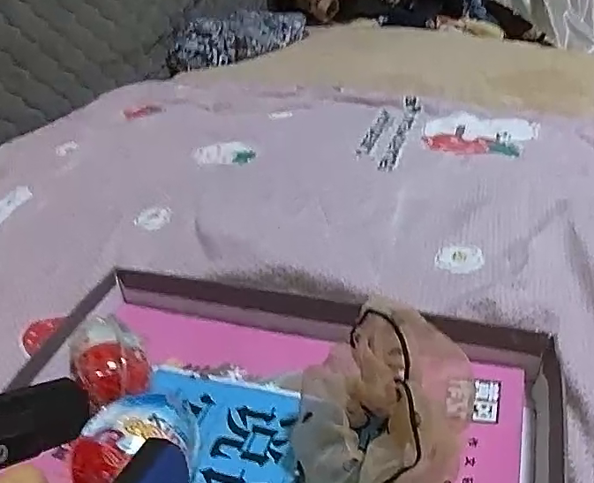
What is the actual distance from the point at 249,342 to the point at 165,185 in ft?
0.826

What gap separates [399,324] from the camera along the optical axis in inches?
10.19

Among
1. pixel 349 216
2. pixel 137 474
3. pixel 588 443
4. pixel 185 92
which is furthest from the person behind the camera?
pixel 185 92

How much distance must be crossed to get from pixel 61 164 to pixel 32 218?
0.128 metres

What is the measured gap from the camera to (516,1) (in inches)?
80.52

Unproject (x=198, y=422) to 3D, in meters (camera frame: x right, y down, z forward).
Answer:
(-0.059, 0.100, 0.292)

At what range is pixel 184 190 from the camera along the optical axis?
1.738 ft

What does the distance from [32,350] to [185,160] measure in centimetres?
30.0

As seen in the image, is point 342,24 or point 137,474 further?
point 342,24

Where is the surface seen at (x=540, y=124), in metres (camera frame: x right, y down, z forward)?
(0.321, -0.163, 0.667)

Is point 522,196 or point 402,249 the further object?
point 522,196

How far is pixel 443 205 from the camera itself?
1.535 ft

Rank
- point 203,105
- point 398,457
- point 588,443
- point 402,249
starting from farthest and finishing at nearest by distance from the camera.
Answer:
point 203,105 > point 402,249 > point 588,443 > point 398,457

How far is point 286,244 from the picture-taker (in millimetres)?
428

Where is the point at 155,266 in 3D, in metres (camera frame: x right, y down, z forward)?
(-0.114, 0.018, 0.426)

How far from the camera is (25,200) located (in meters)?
0.548

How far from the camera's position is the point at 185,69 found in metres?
1.153

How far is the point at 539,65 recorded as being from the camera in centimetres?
106.4

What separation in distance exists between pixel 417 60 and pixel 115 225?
81.7cm

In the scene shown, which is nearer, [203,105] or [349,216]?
[349,216]

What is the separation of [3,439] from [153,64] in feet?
3.694

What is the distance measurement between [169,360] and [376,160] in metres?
0.328

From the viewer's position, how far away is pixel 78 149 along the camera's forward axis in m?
0.657
